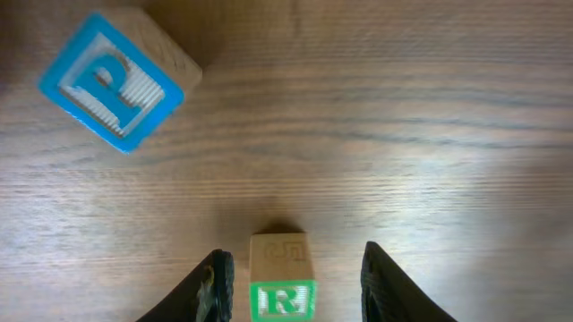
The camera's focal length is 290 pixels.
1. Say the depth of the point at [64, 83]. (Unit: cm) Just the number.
7.8
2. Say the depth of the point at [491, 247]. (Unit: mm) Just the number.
165
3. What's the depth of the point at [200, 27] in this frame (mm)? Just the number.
101
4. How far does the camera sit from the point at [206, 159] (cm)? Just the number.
12.6
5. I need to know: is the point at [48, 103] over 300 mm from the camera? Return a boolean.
False
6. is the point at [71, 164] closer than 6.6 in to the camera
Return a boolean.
True
